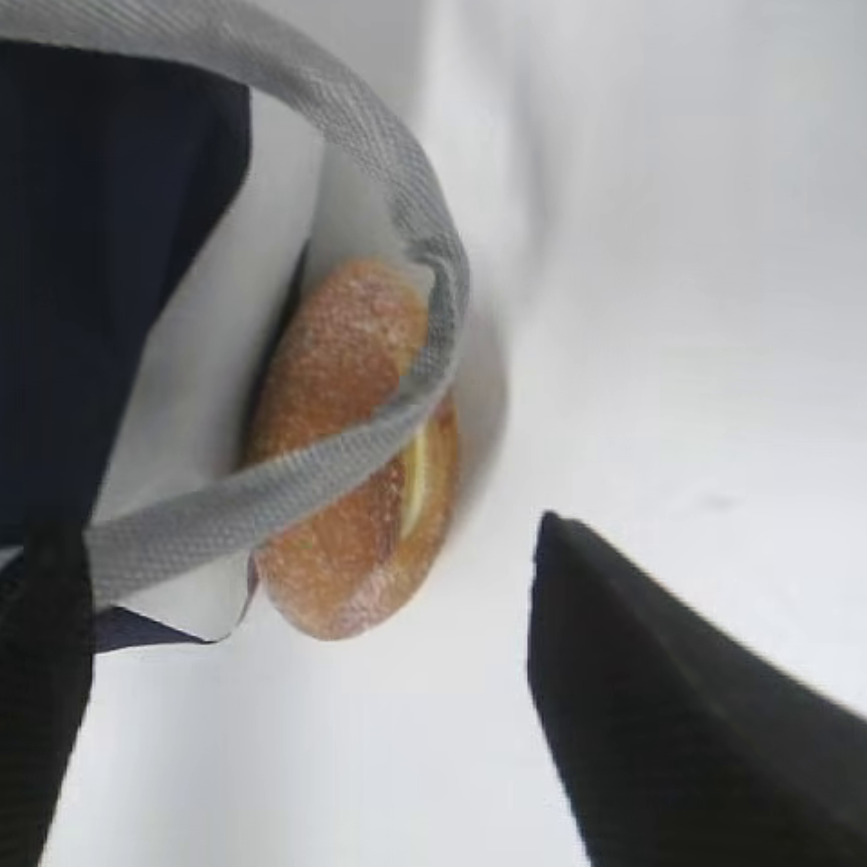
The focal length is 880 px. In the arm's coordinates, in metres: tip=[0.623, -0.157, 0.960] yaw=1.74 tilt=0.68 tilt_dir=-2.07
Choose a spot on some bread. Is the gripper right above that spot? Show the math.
Bread: at (335, 546)
Spot straight below the gripper: (597, 472)
Error right in the image ≈ -0.056 m
Error up in the image ≈ -0.018 m
Image right, in the arm's axes = (cos(yaw), sin(yaw)) = (cos(1.74), sin(1.74)) = (-0.168, 0.986)
Image up, in the arm's axes = (-sin(yaw), cos(yaw)) = (-0.986, -0.168)
Move = error right * image right + error up * image up = -0.056 * (-0.168, 0.986) + (-0.018) * (-0.986, -0.168) = (0.027, -0.052) m
Goal = tip + move = (0.623, -0.157) + (0.027, -0.052) = (0.650, -0.209) m
Length of the move = sqrt(0.027^2 + (-0.052)^2) = 0.059 m
Lined up (within 0.02 m)? 0.059 >= 0.02, so no
